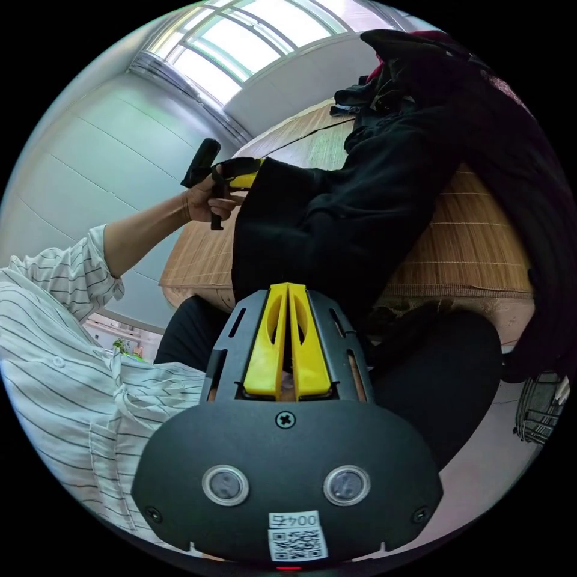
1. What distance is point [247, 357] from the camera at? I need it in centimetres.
7 cm from the camera.
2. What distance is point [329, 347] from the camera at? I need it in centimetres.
8 cm from the camera.
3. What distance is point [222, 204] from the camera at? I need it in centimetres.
28 cm from the camera.
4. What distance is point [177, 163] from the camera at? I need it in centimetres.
140 cm from the camera.
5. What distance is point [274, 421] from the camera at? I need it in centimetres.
4 cm from the camera.
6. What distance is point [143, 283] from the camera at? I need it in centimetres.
132 cm from the camera.
